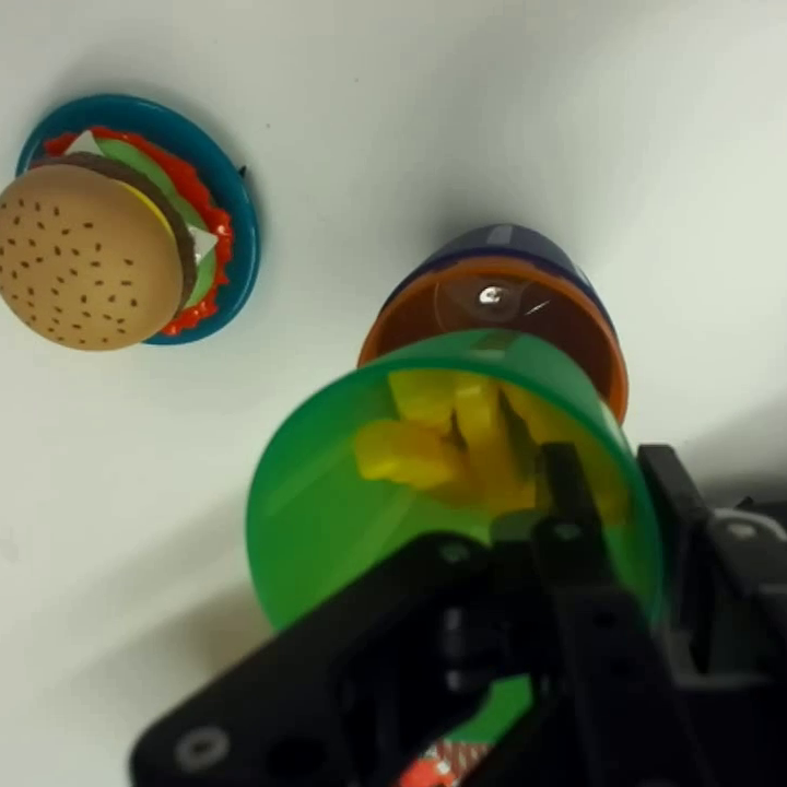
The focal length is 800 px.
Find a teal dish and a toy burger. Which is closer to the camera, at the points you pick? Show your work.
Teal dish: pixel (125, 113), depth ≈ 29.1 cm
Toy burger: pixel (119, 222), depth ≈ 25.8 cm
Compare the depths: 25.8 < 29.1
Answer: toy burger
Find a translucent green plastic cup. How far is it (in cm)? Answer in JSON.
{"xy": [333, 520], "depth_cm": 18.8}
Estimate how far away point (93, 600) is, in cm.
42.0
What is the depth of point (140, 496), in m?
0.385
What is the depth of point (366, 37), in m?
0.279
